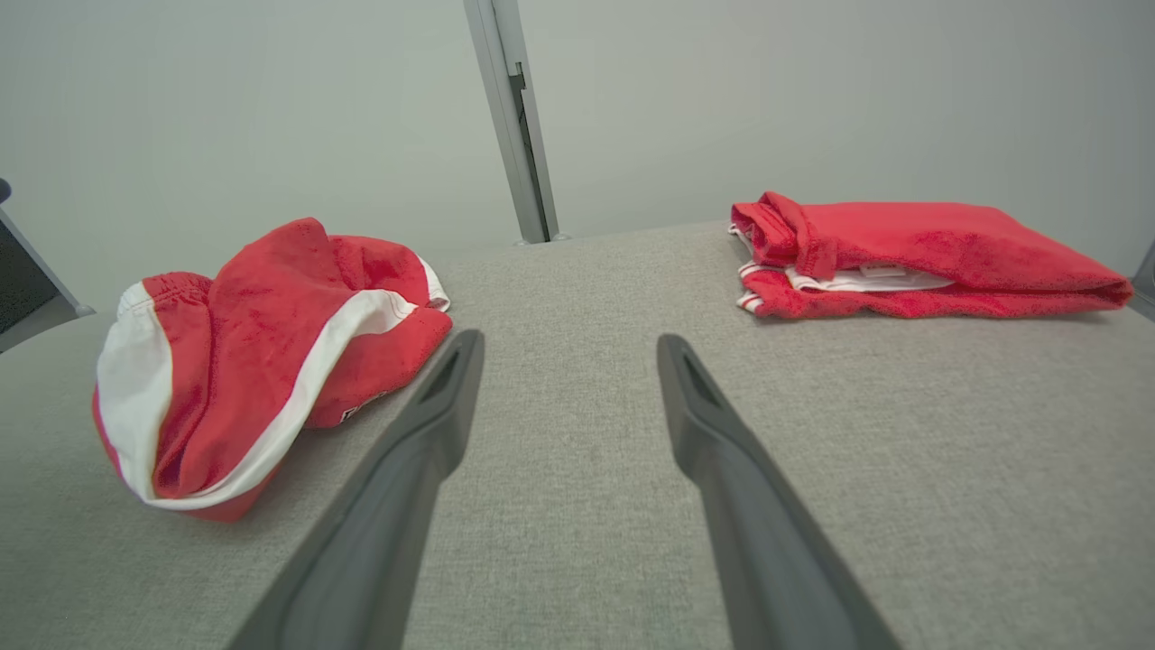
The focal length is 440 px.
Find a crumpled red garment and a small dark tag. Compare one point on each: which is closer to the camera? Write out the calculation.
Crumpled red garment: at (272, 353), depth ~ 22.1 cm
Small dark tag: at (354, 414), depth ~ 25.6 cm
Depths: 22.1 < 25.6
Closer: crumpled red garment
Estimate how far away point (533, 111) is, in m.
0.642
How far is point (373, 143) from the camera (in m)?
0.678
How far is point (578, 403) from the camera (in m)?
0.238
